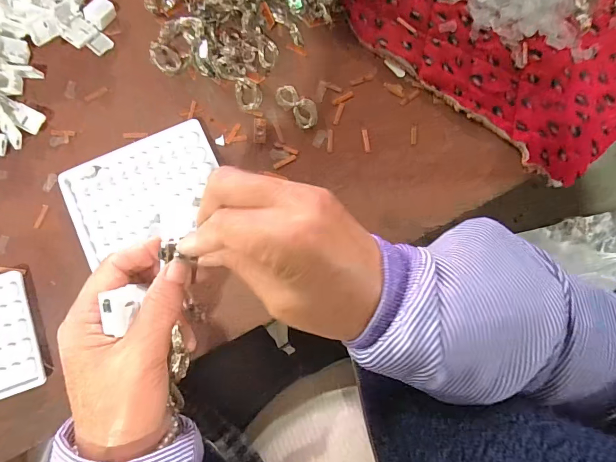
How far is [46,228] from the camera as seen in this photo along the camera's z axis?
31.1cm

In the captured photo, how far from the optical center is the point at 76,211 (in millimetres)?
307

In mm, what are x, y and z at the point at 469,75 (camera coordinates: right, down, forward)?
(151, -146, 363)

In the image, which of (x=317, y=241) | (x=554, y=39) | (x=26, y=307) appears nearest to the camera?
(x=317, y=241)

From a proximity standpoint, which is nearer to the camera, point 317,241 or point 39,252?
point 317,241

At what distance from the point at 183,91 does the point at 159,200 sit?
0.350 feet

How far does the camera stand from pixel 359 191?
0.341 metres

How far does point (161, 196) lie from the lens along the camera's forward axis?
1.046 feet

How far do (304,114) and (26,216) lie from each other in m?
0.260

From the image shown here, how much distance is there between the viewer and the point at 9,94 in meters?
0.321

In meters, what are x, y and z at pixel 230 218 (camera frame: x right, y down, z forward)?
(-0.041, -0.007, 0.194)

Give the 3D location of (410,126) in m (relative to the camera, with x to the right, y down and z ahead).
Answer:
(0.095, -0.098, 0.356)

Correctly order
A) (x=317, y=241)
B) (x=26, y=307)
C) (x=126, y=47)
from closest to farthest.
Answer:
(x=317, y=241) < (x=26, y=307) < (x=126, y=47)

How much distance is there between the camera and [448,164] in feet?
1.147

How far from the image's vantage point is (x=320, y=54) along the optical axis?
1.171 ft

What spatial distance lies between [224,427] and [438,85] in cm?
38.4

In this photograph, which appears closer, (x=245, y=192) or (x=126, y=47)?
(x=245, y=192)

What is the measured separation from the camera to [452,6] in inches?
14.63

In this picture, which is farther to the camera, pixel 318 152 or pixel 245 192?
pixel 318 152

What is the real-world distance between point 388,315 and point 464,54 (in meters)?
0.288

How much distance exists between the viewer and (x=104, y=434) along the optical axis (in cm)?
19.7

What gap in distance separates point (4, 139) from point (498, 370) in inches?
16.65
